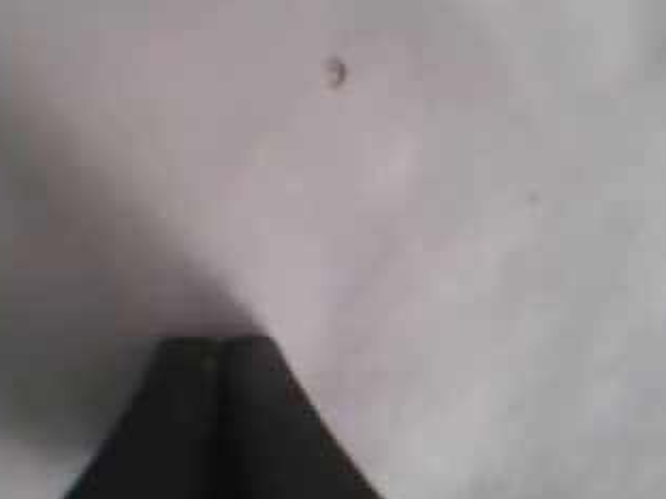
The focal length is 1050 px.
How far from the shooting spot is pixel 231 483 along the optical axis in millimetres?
99

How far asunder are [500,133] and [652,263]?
0.076 feet

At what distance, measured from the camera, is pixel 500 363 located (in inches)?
5.04

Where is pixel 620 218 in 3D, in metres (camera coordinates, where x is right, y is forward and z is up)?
(0.032, 0.125, 0.004)

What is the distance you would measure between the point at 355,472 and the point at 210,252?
1.44 inches

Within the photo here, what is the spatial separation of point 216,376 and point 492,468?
39 mm

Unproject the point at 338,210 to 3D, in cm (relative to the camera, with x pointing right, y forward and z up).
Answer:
(0.1, 12.1, 0.4)

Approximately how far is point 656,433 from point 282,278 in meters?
0.047

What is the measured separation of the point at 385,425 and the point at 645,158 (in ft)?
0.140

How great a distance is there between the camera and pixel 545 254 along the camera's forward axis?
0.411 feet

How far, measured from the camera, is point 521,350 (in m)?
0.128

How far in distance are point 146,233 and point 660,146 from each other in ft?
0.191

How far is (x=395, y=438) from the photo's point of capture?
5.11 inches

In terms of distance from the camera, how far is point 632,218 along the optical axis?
125 millimetres

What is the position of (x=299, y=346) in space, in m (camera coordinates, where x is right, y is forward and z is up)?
(-0.004, 0.126, -0.011)

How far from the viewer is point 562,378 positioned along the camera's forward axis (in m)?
0.129

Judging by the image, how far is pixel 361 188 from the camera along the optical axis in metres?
0.120

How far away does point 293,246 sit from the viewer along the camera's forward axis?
0.121m
